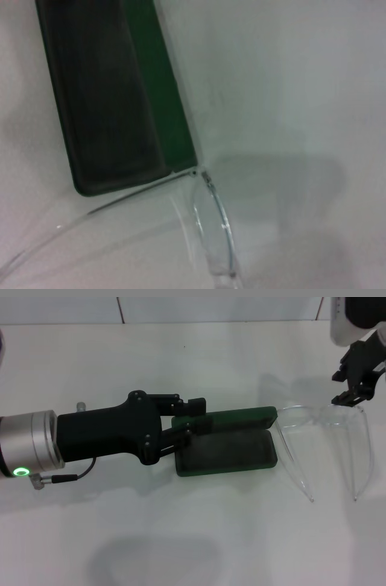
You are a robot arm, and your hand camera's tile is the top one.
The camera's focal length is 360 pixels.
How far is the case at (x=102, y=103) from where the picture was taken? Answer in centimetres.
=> 28.0 cm
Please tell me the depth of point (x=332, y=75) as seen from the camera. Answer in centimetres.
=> 35.6 cm
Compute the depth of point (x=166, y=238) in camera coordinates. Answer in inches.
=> 10.9 in
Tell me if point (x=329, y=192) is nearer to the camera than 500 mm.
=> yes
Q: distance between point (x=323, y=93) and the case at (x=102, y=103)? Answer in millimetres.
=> 204 mm
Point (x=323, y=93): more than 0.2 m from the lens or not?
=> yes
